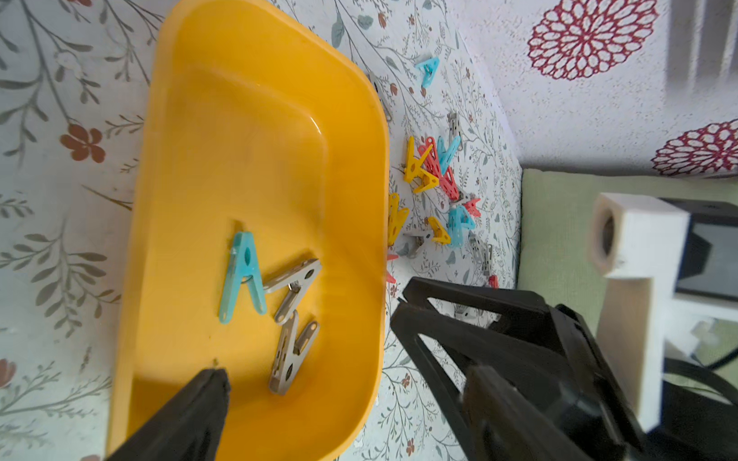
Q: how far away is the spot at pixel 317,158 from the camera in this shot
No need to be exact.
A: That's 26 centimetres.
Q: Which is nearer to the camera, would you say: the spot at pixel 616,87 or the spot at pixel 181,121?
A: The spot at pixel 181,121.
Q: the camera and the spot at pixel 96,147 less than 7 centimetres apart?
A: nope
Q: So how far is the spot at pixel 181,121 from the spot at pixel 317,158? No need to be exact.
A: About 11 centimetres.
Q: How far from the spot at pixel 616,87 is the spot at pixel 96,147? No need to be exact.
A: About 78 centimetres apart.
Q: Find the depth of the spot at pixel 149,361. No need to be exact.
A: Looks like 16 centimetres.
